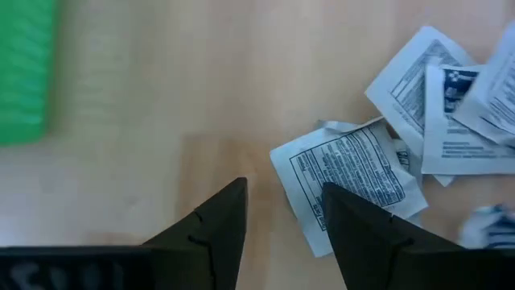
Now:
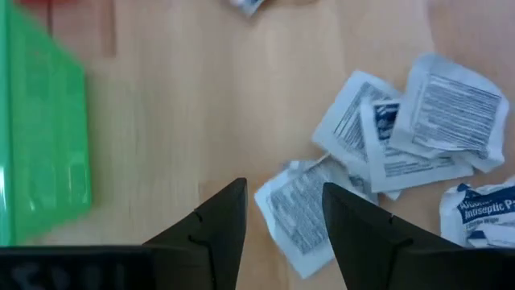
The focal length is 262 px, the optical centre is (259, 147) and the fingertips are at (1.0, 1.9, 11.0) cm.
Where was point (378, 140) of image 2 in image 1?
[443, 111]
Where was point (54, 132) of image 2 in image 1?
out of view
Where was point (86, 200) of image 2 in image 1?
[36, 123]
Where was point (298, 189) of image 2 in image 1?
[334, 153]
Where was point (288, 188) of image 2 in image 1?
[322, 150]
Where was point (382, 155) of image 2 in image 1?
[443, 131]
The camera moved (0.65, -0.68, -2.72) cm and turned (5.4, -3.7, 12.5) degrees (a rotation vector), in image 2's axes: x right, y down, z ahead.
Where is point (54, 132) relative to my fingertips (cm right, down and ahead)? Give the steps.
Match in image 1: out of view, so can't triangulate
Estimated depth ≈ 12.3 cm
Right of the camera ≈ -9.8 cm
Down from the camera ≈ -0.7 cm
Offset = (right, down, depth) − fingertips = (-9.8, -0.7, 12.3) − (1.0, 1.9, 11.0) = (-10.8, -2.6, 1.3) cm
Between the fingers? no
